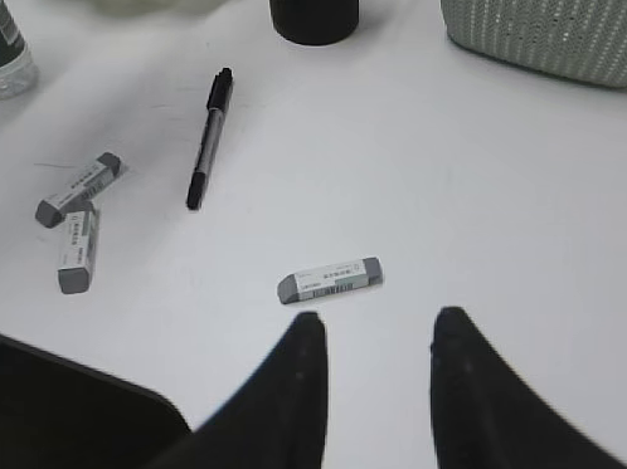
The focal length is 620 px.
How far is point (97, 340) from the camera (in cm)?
35.7
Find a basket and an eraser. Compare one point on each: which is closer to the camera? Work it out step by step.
Basket: pixel (581, 15), depth ~ 44.6 cm
Eraser: pixel (331, 279), depth ~ 37.3 cm
Comparison: 37.3 < 44.6
Closer to the camera: eraser
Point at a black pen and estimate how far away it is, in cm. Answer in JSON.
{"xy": [223, 84], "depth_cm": 47.1}
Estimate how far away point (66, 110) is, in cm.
45.9
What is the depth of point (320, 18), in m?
0.499
